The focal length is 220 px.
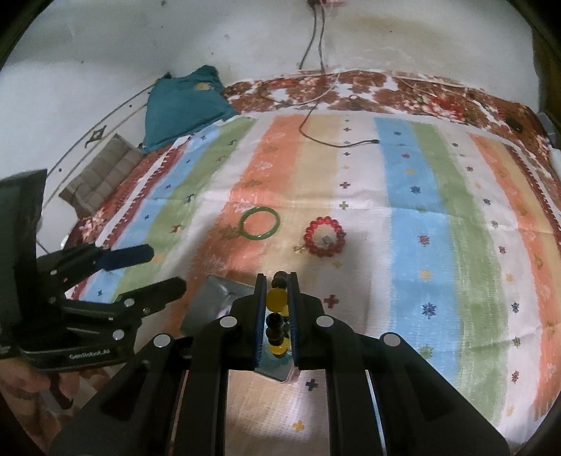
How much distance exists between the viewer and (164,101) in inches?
30.67

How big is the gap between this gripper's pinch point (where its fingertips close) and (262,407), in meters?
0.19

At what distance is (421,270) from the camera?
0.861 ft

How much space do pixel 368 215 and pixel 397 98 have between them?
0.60 m

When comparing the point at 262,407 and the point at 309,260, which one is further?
the point at 309,260

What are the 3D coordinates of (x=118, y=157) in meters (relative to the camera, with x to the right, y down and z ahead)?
(-0.667, -0.299, 0.672)

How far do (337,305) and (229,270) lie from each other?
0.17 m

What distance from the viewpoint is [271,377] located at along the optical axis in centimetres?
16.9

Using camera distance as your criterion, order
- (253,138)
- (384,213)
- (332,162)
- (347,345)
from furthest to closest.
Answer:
(253,138) → (332,162) → (384,213) → (347,345)

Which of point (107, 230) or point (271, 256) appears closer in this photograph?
point (271, 256)

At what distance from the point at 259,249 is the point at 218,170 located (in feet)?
0.91

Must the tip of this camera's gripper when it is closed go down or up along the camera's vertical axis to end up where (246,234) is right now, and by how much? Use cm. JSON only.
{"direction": "up", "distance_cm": 2.8}

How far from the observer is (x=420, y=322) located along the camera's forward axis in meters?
0.22

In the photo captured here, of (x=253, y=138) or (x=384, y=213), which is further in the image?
(x=253, y=138)

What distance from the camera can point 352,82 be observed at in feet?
2.27

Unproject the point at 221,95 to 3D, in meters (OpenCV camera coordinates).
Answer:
(-0.278, -0.639, 0.857)

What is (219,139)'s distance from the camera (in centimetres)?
63.3

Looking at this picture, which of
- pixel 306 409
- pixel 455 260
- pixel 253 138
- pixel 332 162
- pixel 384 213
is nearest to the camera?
pixel 306 409

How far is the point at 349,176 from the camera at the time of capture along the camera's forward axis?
411 mm

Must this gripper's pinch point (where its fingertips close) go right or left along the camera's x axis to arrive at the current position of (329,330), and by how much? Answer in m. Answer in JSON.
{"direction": "right", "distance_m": 0.017}

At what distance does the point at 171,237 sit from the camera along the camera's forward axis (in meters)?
0.41

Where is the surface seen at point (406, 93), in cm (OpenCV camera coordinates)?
(48.3, -52.0, 59.5)

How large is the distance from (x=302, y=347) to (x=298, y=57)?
107.3 cm

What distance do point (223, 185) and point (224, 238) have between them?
0.507ft

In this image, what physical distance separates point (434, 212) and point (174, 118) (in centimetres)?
93.3

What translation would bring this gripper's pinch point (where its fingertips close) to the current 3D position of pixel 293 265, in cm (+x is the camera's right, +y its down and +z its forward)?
(1.9, 1.6, 19.2)

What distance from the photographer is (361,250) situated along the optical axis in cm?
30.8
